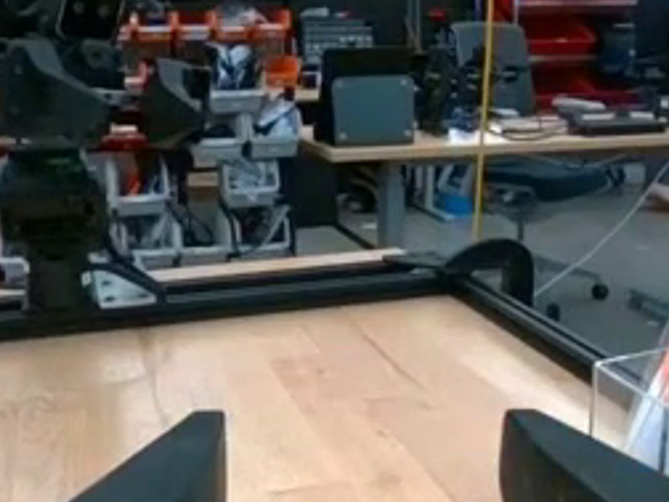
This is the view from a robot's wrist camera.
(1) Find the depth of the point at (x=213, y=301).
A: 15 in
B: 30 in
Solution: B: 30 in
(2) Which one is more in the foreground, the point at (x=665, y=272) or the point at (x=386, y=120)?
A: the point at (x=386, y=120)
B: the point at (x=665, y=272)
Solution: A: the point at (x=386, y=120)
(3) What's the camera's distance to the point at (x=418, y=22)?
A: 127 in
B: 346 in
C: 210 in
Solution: C: 210 in
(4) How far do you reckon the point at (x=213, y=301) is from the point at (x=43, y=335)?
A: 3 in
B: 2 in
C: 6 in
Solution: C: 6 in
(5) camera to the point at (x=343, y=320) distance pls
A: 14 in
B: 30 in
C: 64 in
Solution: B: 30 in
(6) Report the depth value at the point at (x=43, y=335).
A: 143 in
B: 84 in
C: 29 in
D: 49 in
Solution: C: 29 in
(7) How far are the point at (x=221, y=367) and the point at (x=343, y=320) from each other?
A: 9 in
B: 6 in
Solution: B: 6 in
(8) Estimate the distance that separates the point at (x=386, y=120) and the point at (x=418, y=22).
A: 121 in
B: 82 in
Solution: A: 121 in
